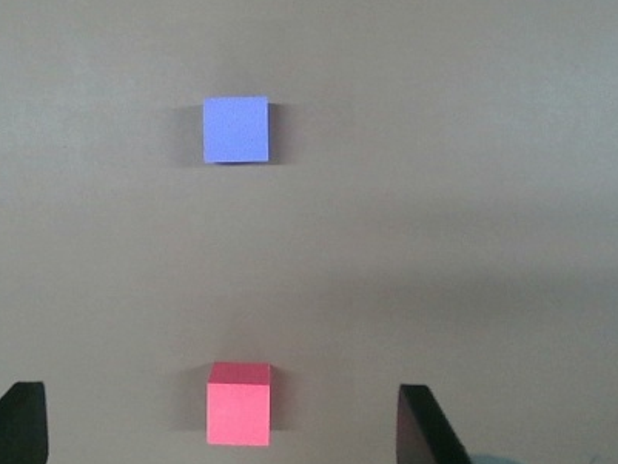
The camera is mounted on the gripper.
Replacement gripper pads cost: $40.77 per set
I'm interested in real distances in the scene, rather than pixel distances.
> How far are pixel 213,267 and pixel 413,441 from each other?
500 millimeters.
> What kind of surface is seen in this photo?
It is a plain, flat, greyish surface.
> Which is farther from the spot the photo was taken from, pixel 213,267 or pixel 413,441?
Pixel 213,267.
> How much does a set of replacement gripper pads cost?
A set of replacement gripper pads costs $40.77.
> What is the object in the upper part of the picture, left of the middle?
It is a blue cube.
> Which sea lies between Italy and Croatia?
The Adriatic Sea lies between Italy and Croatia.
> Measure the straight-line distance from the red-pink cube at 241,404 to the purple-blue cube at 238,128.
267 millimeters.
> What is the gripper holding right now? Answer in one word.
Nothing
